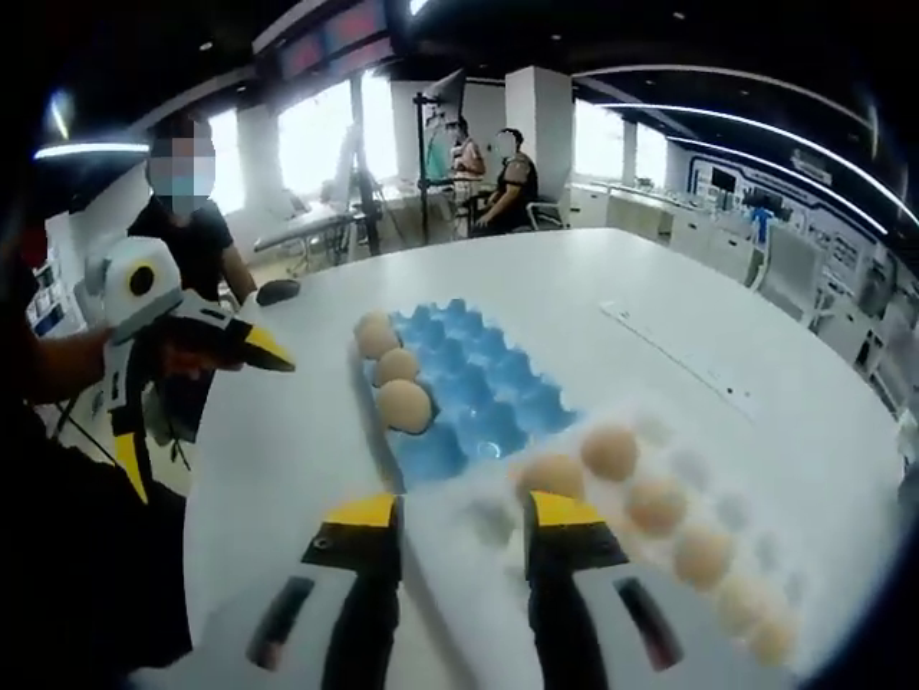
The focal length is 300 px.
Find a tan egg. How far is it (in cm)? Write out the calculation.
Location: (404, 403)
Edges: (378, 398), (431, 413)
Apparent size = √((431 − 378)² + (413 − 398)²) = 55 px
Actual size ≈ 4.2 cm
Distance = focal length × actual size ÷ apparent size = 300 × 4.2 ÷ 55 = 22.9 cm
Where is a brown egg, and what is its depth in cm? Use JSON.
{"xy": [610, 446], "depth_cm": 17.9}
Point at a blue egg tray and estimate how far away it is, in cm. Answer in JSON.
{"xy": [496, 406], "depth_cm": 23.6}
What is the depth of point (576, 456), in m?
0.191
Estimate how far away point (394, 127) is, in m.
3.420
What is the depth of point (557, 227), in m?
2.140
